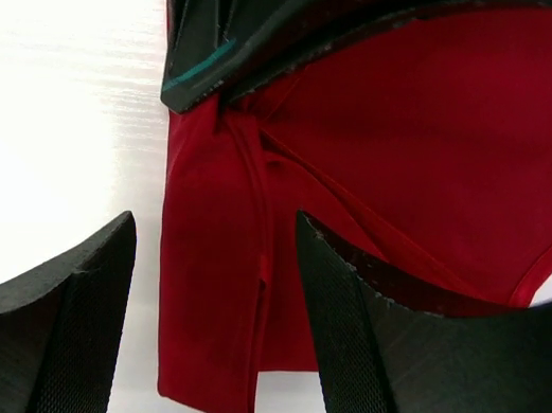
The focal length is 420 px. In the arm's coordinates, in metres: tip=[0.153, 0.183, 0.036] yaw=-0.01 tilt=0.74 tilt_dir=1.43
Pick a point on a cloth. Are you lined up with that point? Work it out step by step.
Cloth: at (414, 139)
Going straight down, the gripper lands at: (210, 215)
Error right in the image ≈ 0.092 m
Error up in the image ≈ 0.027 m
Image right, in the arm's axes = (cos(yaw), sin(yaw)) = (cos(-0.01), sin(-0.01)) = (1.000, -0.010)
Image up, in the arm's axes = (-sin(yaw), cos(yaw)) = (0.010, 1.000)
Move = error right * image right + error up * image up = 0.092 * (1.000, -0.010) + 0.027 * (0.010, 1.000) = (0.092, 0.026) m
Goal = tip + move = (0.153, 0.183) + (0.092, 0.026) = (0.245, 0.209) m
Length of the move = sqrt(0.092^2 + 0.026^2) = 0.096 m
Lined up (within 0.02 m)? 0.096 >= 0.02, so no
